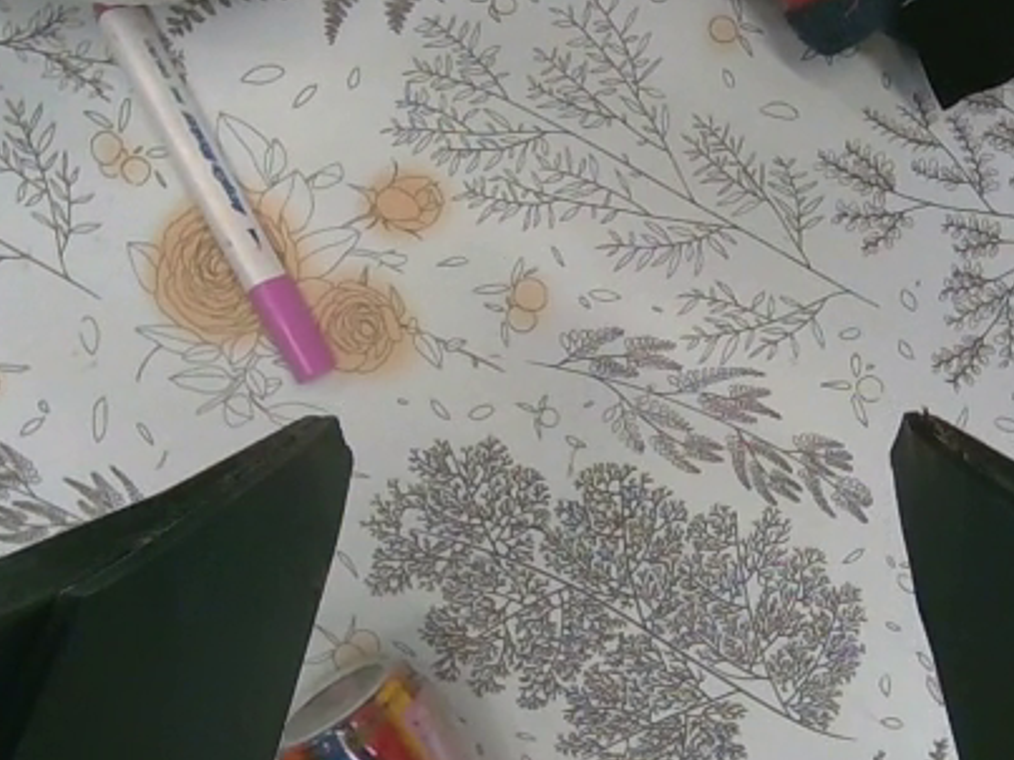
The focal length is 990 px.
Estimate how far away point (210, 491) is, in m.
0.11
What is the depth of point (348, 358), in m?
0.29
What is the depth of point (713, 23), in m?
0.29
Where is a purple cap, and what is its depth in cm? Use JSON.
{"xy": [278, 300], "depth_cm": 27.9}
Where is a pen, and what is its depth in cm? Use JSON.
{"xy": [132, 33], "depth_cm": 27.3}
